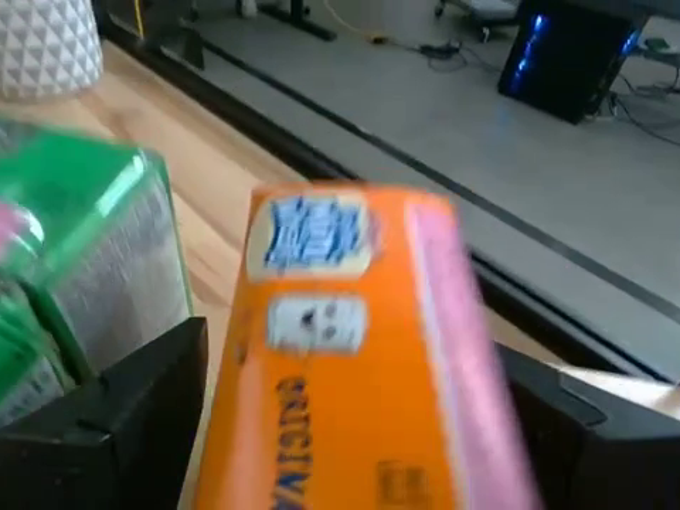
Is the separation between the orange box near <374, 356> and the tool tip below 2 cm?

nope

